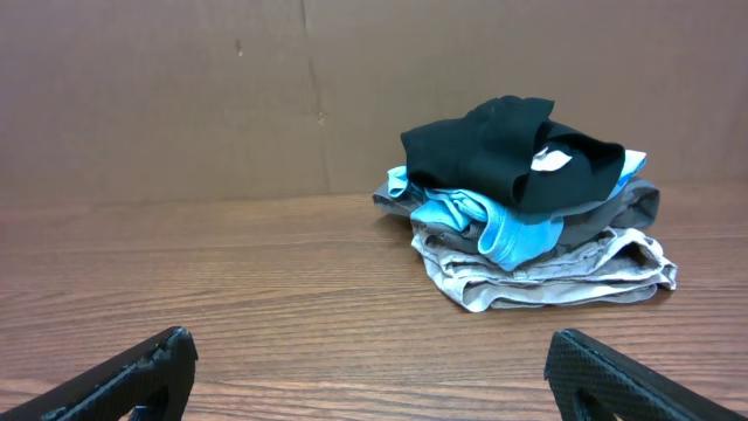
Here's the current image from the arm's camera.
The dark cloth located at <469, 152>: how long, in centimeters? 21.1cm
